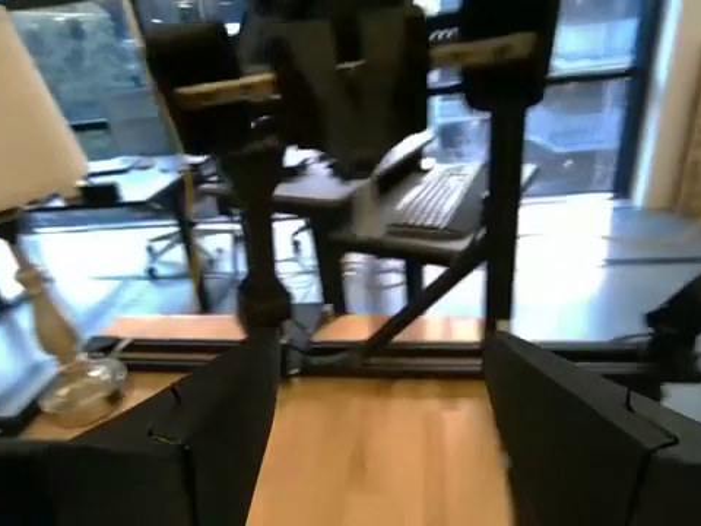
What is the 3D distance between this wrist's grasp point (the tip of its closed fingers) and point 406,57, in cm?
14.5

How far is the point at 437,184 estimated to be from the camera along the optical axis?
1282mm

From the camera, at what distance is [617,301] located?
231.9 cm

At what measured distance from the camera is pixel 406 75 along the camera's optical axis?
207 mm

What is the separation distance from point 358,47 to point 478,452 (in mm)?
550

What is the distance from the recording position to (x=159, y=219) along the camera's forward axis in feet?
12.962

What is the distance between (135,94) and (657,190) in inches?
134.14

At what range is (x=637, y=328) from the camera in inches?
83.76

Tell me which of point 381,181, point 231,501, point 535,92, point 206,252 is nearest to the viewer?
point 231,501

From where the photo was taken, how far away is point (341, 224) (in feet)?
3.725

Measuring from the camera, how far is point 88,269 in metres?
3.241

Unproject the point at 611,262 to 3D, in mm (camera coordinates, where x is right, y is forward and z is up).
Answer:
(1457, 2673, 4)

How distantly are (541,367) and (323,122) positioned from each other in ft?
0.504

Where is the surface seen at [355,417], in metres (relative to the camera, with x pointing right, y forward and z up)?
(0.007, 0.687, -0.225)

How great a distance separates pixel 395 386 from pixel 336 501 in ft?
0.705

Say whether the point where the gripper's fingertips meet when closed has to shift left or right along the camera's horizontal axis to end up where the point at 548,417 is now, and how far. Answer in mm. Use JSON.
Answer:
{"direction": "right", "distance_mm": 26}

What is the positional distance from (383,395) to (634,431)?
2.233ft

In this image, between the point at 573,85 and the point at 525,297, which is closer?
the point at 525,297

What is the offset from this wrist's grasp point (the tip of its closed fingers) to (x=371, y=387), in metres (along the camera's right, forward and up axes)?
(0.026, 0.629, -0.175)

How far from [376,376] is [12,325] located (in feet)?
9.096

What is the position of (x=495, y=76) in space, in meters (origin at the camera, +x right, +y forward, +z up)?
(0.070, 0.230, 0.090)

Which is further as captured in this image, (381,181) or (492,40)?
(381,181)

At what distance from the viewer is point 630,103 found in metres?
3.186

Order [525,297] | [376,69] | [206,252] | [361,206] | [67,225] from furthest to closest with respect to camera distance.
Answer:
[67,225] > [206,252] > [525,297] > [361,206] > [376,69]

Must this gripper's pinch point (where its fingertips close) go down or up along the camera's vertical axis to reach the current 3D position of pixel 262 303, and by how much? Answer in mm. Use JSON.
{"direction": "down", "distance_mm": 42}

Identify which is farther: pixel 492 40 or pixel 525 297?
pixel 525 297

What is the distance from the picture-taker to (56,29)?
3.244 meters
